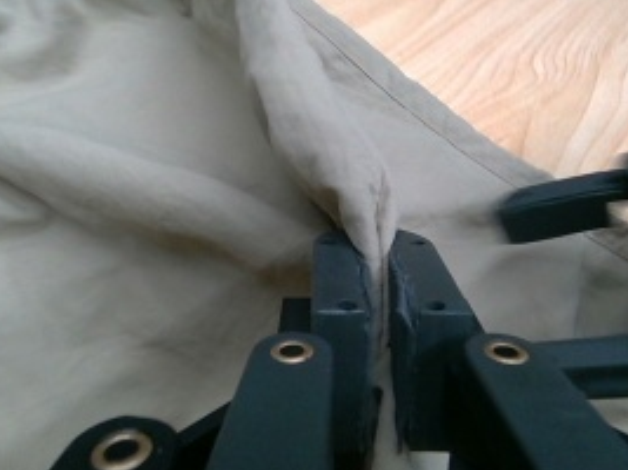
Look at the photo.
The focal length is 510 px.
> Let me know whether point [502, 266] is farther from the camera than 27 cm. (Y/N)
N
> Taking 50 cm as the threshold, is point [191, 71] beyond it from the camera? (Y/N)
N
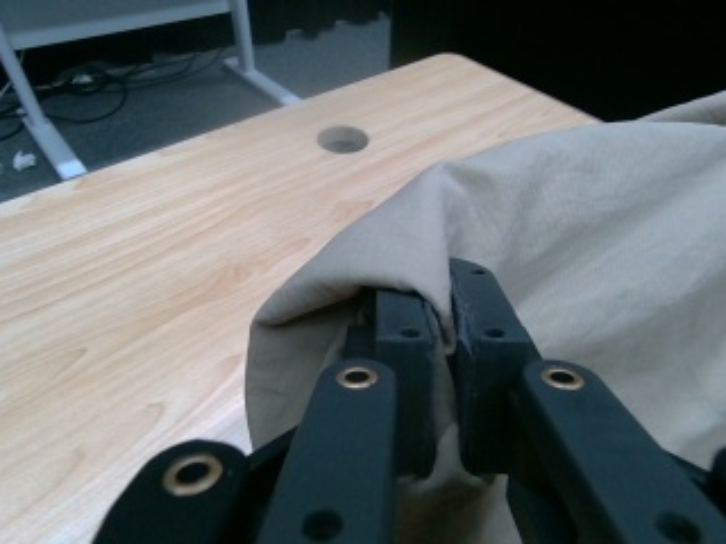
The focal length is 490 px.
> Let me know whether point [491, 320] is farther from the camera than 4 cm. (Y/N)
Y
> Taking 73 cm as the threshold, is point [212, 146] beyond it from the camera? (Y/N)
N
